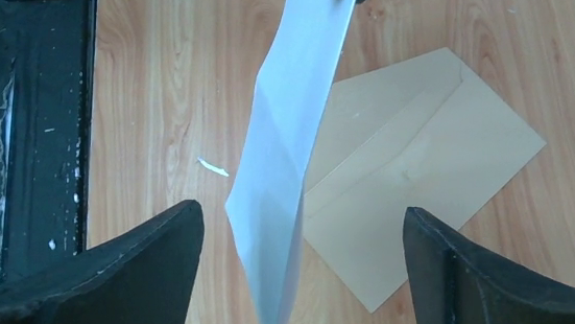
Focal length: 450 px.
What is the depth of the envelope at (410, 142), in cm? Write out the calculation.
Actual size ≈ 21.9 cm
Edges: (308, 242), (479, 77)
Apparent size = √((479 − 308)² + (242 − 77)²) = 238 px
Depth = focal length × actual size ÷ apparent size = 450 × 21.9 ÷ 238 = 41.4 cm
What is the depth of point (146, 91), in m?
0.418
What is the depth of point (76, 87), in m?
0.419
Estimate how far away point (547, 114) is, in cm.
41.1
